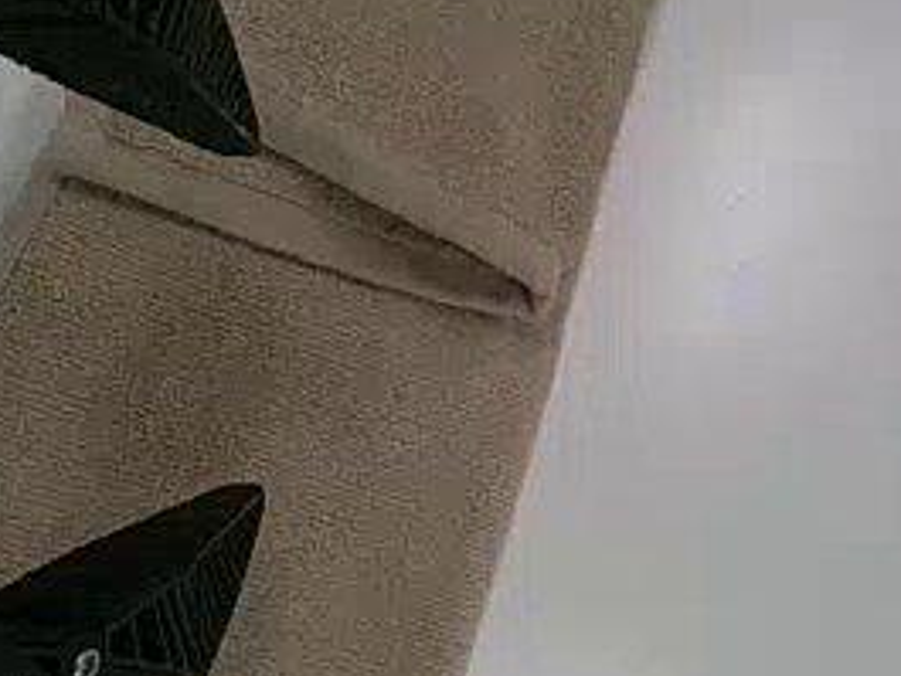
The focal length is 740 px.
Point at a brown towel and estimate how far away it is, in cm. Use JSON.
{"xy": [266, 324], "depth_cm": 21.9}
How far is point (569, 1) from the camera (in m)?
0.28
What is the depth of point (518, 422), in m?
0.25
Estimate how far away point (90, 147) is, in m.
0.20
